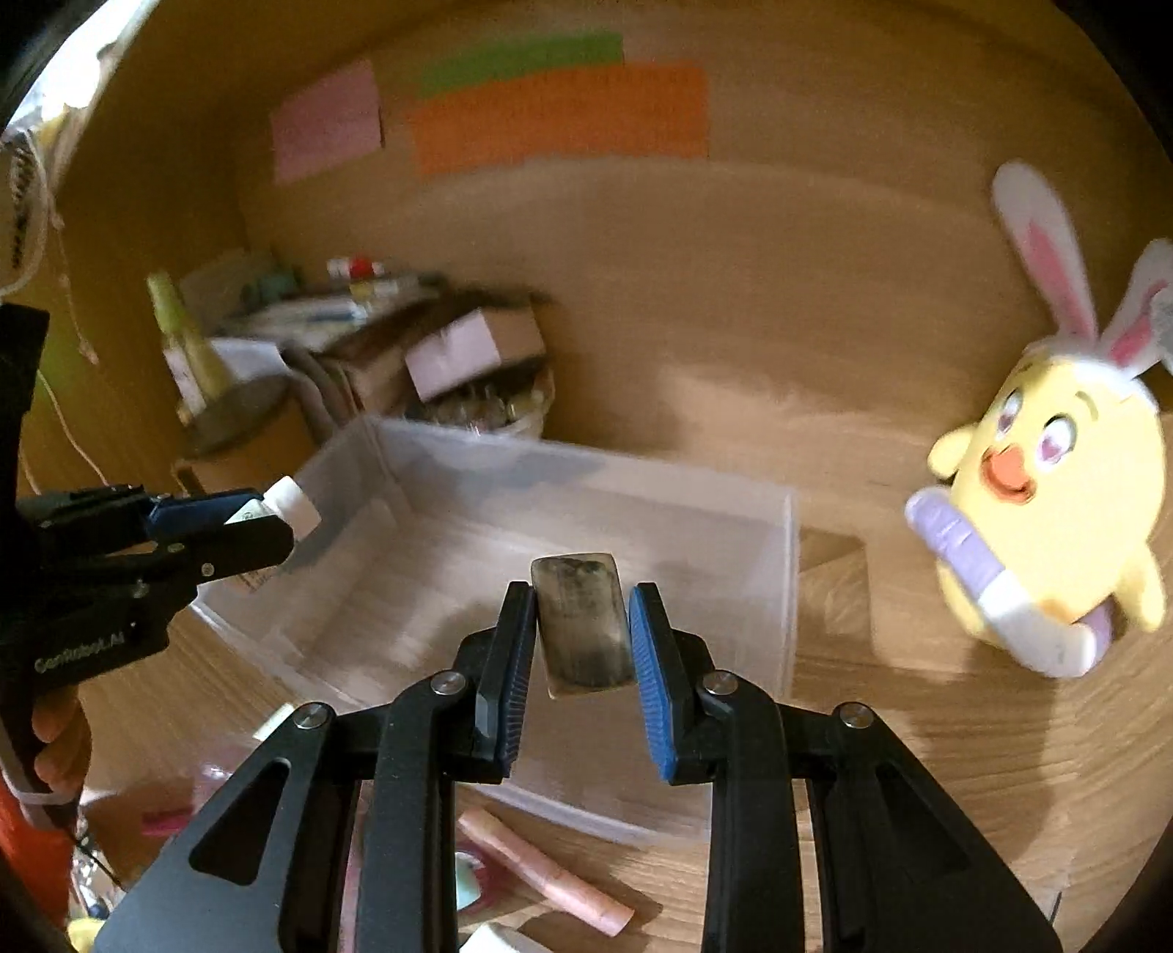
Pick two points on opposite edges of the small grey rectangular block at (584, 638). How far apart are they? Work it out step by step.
Real size ≈ 3.9 cm
Edge pixels: (571, 554), (593, 693)
Apparent size = sqrt((593 - 571)^2 + (693 - 554)^2) = 141 px
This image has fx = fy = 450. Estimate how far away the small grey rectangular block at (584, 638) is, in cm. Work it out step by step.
Distance from the camera = focal length * real size / apparent size = 450 * 3.9 / 141 = 12.4 cm
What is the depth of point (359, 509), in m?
0.271
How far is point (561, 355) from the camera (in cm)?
32.8
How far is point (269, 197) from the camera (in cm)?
30.2
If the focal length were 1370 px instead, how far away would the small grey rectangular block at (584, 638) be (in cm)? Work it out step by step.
Distance from the camera = focal length * real size / apparent size = 1370 * 3.9 / 141 = 37.9 cm
